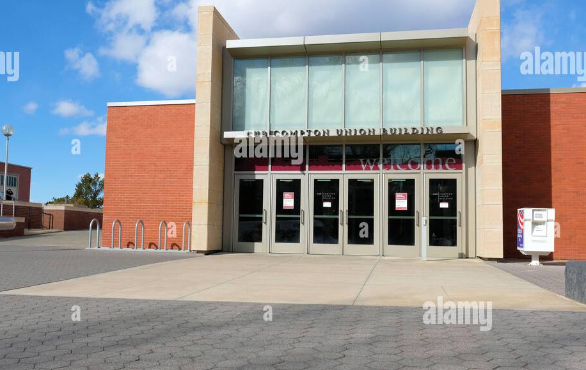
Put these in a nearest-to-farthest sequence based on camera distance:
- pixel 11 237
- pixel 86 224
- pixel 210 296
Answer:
pixel 210 296 → pixel 11 237 → pixel 86 224

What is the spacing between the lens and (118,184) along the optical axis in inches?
666

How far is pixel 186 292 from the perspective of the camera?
25.6ft

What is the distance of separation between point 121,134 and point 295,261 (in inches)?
287

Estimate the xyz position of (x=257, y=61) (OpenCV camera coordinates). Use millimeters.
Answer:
(-1032, -3587, 16284)

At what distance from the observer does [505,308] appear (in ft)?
22.2

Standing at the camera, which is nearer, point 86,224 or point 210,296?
point 210,296

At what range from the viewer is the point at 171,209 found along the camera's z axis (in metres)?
16.6

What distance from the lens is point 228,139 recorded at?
52.4 ft

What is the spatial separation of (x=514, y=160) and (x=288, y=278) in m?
8.19

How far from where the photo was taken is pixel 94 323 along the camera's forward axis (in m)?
5.46

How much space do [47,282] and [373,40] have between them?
402 inches

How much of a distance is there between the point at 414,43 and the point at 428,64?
0.79 meters

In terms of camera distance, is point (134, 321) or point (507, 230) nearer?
point (134, 321)

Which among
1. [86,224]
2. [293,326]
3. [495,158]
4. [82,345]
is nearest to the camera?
[82,345]

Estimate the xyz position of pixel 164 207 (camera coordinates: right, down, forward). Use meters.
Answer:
(-3.81, 0.67, 16.63)

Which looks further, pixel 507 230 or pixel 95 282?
pixel 507 230

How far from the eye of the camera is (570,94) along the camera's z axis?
14857mm

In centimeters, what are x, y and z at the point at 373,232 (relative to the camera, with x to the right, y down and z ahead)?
(215, 126, 1527)

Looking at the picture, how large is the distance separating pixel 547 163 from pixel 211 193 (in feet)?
28.9

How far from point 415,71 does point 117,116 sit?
29.2 ft

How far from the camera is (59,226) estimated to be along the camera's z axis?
102 feet

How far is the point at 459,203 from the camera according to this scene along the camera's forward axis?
1497 centimetres
